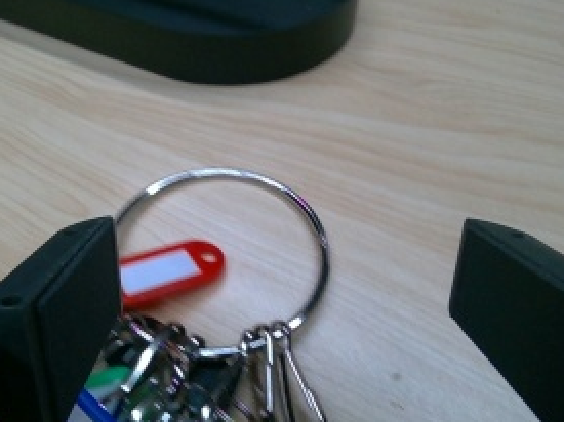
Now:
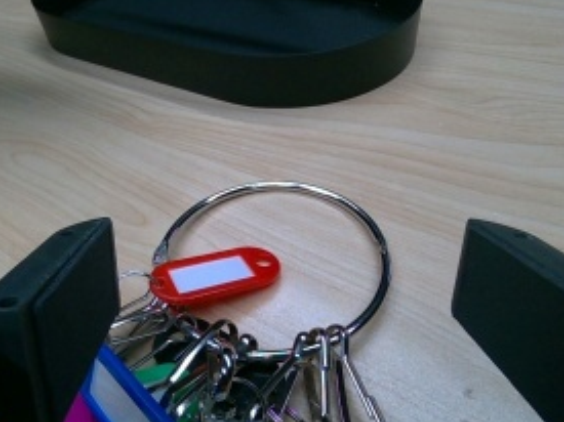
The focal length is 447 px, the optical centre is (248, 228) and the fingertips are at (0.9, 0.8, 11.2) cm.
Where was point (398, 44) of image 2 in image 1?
[341, 20]
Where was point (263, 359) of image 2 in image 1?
[211, 358]
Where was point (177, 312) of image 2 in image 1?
[125, 312]
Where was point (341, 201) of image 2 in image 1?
[283, 191]
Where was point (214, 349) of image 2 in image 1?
[164, 350]
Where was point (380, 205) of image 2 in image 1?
[319, 194]
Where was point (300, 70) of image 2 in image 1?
[242, 50]
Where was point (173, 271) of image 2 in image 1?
[122, 268]
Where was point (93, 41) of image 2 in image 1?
[15, 2]
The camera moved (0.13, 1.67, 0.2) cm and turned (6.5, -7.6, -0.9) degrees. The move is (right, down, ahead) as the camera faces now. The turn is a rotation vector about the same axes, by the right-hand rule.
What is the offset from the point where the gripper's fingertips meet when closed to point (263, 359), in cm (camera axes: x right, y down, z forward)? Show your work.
Same point in image 1: (211, 358)
Lens distortion: small
Without the rotation = (211, 358) rotated by (-6.5, 7.6, 0.9) degrees = (268, 415)
Shift in y = 415 - 359 = 56 px
Pixels from centre = 415 - 228 = 187 px
Depth = (focal length * move down - pixels from centre * move ahead) / shift = (447 * 1.67 - 187 * 0.2) / 56 = (746.49 - 37.4) / 56 = 709.09 / 56 = 12.7 cm
Right of the camera = (x - centre x) * depth / focal length = (263 - 248) * 12.7 / 447 = 0.4 cm
Down from the camera = (y - centre y) * depth / focal length = (359 - 228) * 12.7 / 447 = 3.7 cm
From the fingertips = (right, down, depth) - fingertips = (0.4, 3.7, 12.7) - (0.9, 0.8, 11.2) = (-0.5, 2.9, 1.5) cm
Between the fingers? no
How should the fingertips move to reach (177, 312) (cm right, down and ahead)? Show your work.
Same point in image 1: (125, 312)
Lens distortion: small
Without the rotation = (125, 312) rotated by (-6.5, 7.6, 0.9) degrees = (183, 361)
Shift in y = 361 - 312 = 49 px
Pixels from centre = 361 - 228 = 133 px
Depth = (focal length * move down - pixels from centre * move ahead) / shift = (447 * 1.67 - 133 * 0.2) / 49 = (746.49 - 26.6) / 49 = 719.89 / 49 = 14.7 cm
Right of the camera = (x - centre x) * depth / focal length = (177 - 248) * 14.7 / 447 = -2.3 cm
Down from the camera = (y - centre y) * depth / focal length = (312 - 228) * 14.7 / 447 = 2.8 cm
From the fingertips = (right, down, depth) - fingertips = (-2.3, 2.8, 14.7) - (0.9, 0.8, 11.2) = (-3.2, 2.0, 3.5) cm
Between the fingers? no
